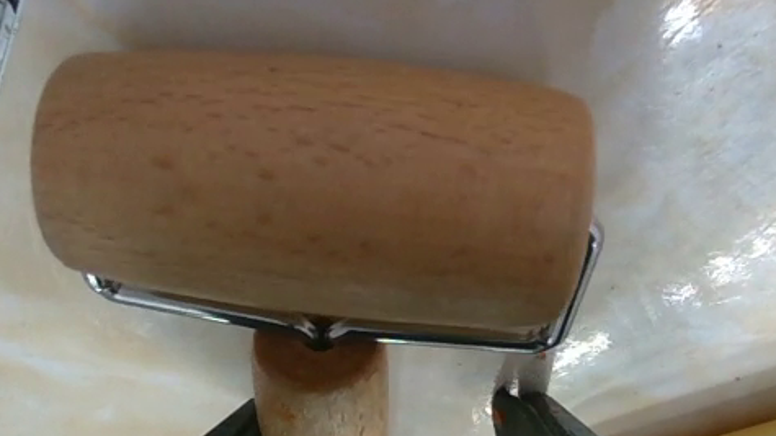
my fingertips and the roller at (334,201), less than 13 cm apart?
yes
